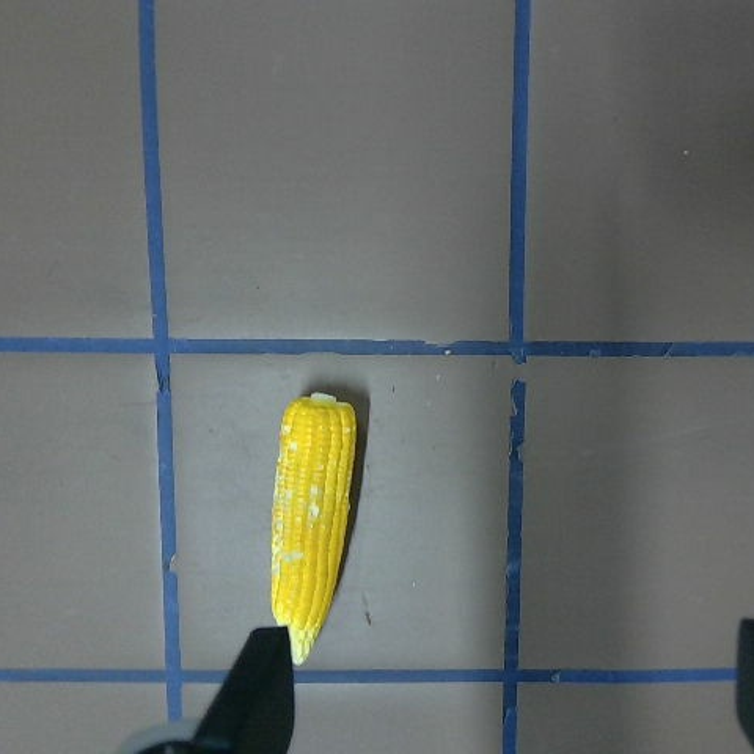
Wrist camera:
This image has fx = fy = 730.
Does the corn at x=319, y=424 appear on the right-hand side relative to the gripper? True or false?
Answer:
false
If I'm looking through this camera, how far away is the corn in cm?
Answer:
about 45.1 cm
